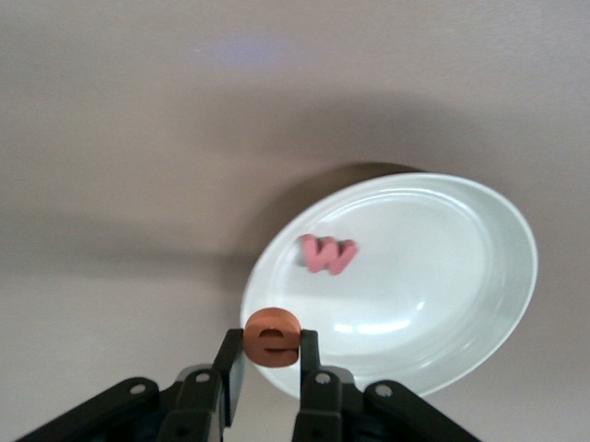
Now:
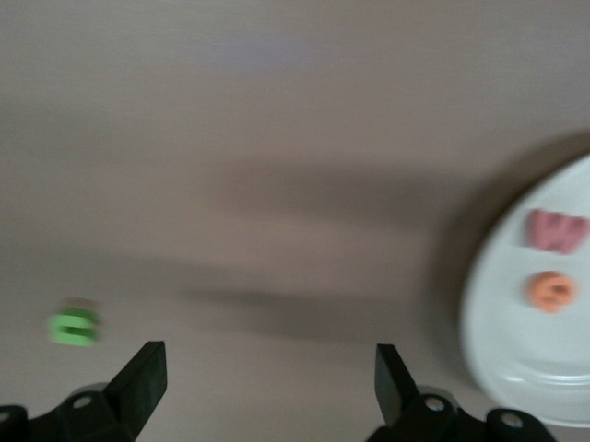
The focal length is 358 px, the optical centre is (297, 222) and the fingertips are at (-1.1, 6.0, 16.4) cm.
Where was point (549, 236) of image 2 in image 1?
[320, 258]
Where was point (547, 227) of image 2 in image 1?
[317, 251]
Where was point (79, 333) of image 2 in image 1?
out of view
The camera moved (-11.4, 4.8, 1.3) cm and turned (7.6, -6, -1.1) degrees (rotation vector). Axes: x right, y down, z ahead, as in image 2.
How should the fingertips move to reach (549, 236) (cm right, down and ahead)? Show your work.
Match in image 1: (320, 258)
Lens distortion: small
With the camera's turn undone = (320, 258) rotated by (-7.6, 6, 1.1) degrees = (358, 309)
Disparity in x = 358 - 549 = -191 px
Pixels from centre = 358 - 297 = 61 px
Depth = (focal length · move right - pixels from centre · move ahead) / disparity = (358 · (-11.4) - 61 · 1.3) / (-191) = (-4081.2 - 79.3) / (-191) = -4160.5 / (-191) = 21.8 cm
Right of the camera ≈ 15.6 cm
Down from the camera ≈ 0.8 cm
From the fingertips = (right, down, depth) - fingertips = (15.6, 0.8, 21.8) - (-1.1, 6.0, 16.4) = (16.7, -5.2, 5.4) cm
Between the fingers? no
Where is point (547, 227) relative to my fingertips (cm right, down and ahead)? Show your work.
Match in image 1: (317, 251)
Lens distortion: small
With the camera's turn undone = (317, 251) rotated by (-7.6, 6, 1.1) degrees = (355, 301)
Disparity in x = 355 - 547 = -192 px
Pixels from centre = 355 - 297 = 58 px
Depth = (focal length · move right - pixels from centre · move ahead) / disparity = (358 · (-11.4) - 58 · 1.3) / (-192) = (-4081.2 - 75.4) / (-192) = -4156.6 / (-192) = 21.6 cm
Right of the camera = (x - centre x) · depth / focal length = (547 - 297) · 21.6 / 358 = 15.1 cm
Down from the camera = (y - centre y) · depth / focal length = (227 - 222) · 21.6 / 358 = 0.3 cm
From the fingertips = (right, down, depth) - fingertips = (15.1, 0.3, 21.6) - (-1.1, 6.0, 16.4) = (16.2, -5.7, 5.2) cm
Between the fingers? no
